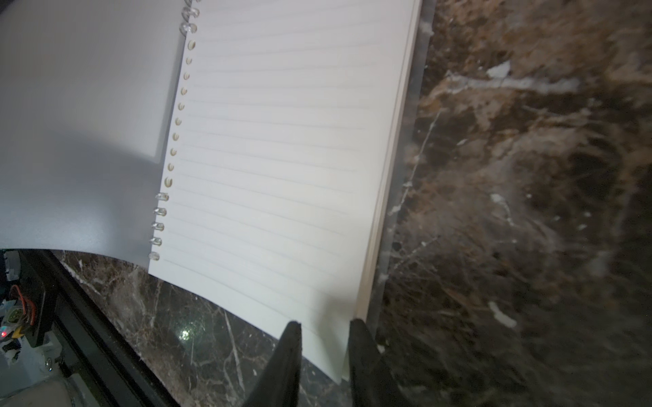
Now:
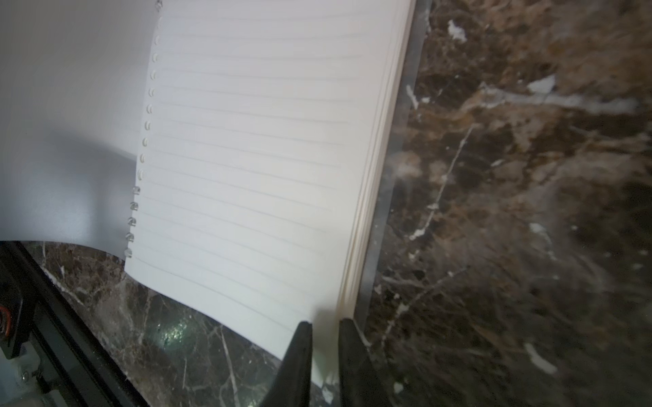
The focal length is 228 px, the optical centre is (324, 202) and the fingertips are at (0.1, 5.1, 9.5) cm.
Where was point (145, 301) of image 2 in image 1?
[155, 287]
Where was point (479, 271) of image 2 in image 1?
[448, 240]
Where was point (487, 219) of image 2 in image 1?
[454, 193]
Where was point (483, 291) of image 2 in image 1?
[452, 258]
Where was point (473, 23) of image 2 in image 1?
[439, 18]
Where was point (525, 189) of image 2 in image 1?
[486, 164]
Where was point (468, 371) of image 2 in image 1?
[440, 330]
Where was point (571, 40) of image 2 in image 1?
[523, 29]
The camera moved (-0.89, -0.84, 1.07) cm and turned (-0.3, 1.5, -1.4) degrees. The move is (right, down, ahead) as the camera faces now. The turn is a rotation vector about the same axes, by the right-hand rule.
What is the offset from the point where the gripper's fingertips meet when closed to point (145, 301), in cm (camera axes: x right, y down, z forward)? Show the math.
Same point in image 1: (155, 287)
Lens distortion: small
Without the rotation = (155, 287) rotated by (0.3, -1.5, 1.4) degrees = (144, 283)
Shift in y = 283 - 301 = -18 px
Pixels from centre = 283 - 202 = 81 px
Depth = (focal length × move down - pixels from centre × move ahead) / shift = (228 × (-0.84) - 81 × 1.07) / (-18) = (-191.52 - 86.67) / (-18) = -278.19 / (-18) = 15.5 cm
Right of the camera ≈ -12.2 cm
Down from the camera ≈ 6.3 cm
From the fingertips = (right, down, depth) - fingertips = (-12.2, 6.3, 15.5) - (0.1, 5.1, 9.5) = (-12.3, 1.2, 6.0) cm
Between the fingers? no
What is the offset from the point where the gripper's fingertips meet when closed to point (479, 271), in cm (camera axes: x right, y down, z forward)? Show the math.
Same point in image 1: (448, 240)
Lens distortion: small
Without the rotation = (448, 240) rotated by (0.3, -1.5, 1.4) degrees = (439, 241)
Shift in x = 439 - 479 = -40 px
Pixels from centre = 439 - 324 = 115 px
Depth = (focal length × move right - pixels from centre × move ahead) / shift = (228 × (-0.89) - 115 × 1.07) / (-40) = (-202.92 - 123.05) / (-40) = -325.97 / (-40) = 8.1 cm
Right of the camera ≈ 5.5 cm
Down from the camera ≈ 2.3 cm
From the fingertips = (right, down, depth) - fingertips = (5.5, 2.3, 8.1) - (0.1, 5.1, 9.5) = (5.4, -2.8, -1.4) cm
Between the fingers? no
